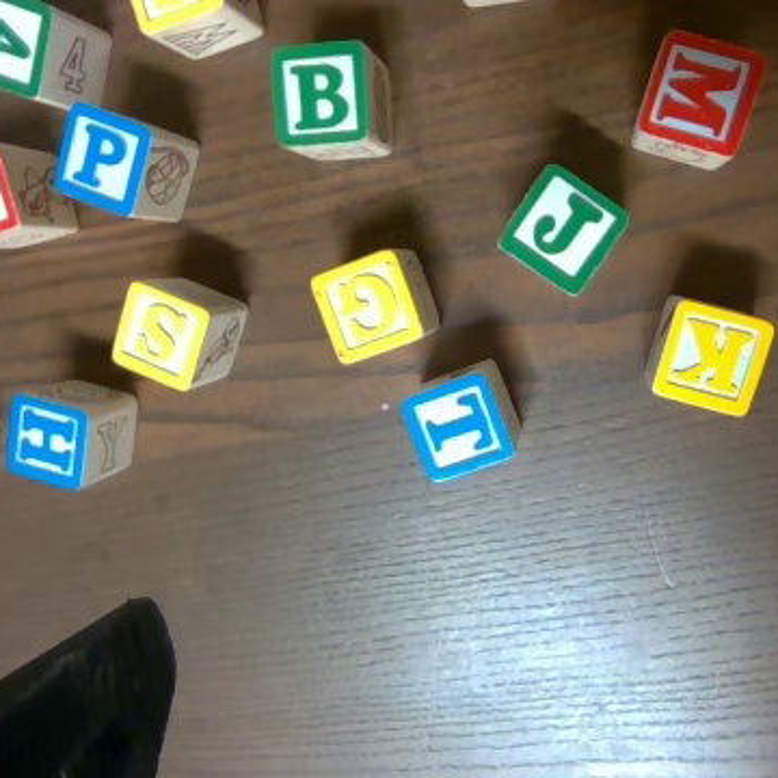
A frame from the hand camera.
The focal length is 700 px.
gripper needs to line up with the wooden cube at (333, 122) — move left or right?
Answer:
left
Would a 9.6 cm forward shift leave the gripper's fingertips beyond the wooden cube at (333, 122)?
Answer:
no
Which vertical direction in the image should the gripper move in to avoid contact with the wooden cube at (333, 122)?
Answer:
down
